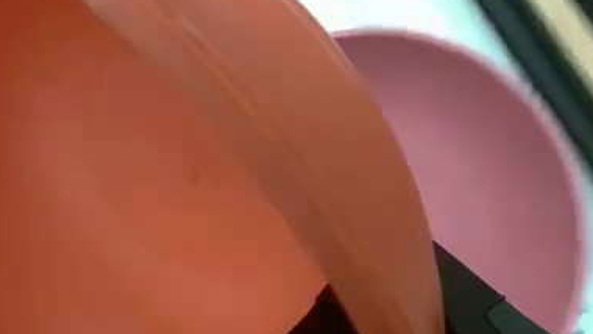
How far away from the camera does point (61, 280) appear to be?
14.8 cm

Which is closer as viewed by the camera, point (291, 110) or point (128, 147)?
point (291, 110)

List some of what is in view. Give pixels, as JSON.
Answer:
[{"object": "pink bowl", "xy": [489, 188]}]

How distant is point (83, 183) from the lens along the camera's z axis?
0.468 ft

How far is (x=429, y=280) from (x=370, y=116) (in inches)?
1.05

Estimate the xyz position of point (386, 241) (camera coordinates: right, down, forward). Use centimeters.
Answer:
(1.2, 1.0, 6.5)

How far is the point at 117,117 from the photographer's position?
0.132 meters

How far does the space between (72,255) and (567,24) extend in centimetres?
26.8

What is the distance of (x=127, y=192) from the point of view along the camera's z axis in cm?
14.1

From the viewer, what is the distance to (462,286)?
3.07 inches

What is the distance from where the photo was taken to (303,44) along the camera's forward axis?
0.072 metres

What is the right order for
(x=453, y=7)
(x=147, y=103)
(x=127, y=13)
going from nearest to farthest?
(x=127, y=13) < (x=147, y=103) < (x=453, y=7)

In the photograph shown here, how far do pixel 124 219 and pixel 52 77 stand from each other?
4.1 cm

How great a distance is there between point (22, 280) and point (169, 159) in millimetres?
58

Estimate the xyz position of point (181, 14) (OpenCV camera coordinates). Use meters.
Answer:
(-0.012, -0.016, 0.054)

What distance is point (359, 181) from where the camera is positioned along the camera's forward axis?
67 millimetres

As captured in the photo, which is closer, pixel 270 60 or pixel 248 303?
pixel 270 60

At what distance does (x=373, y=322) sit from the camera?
59 mm
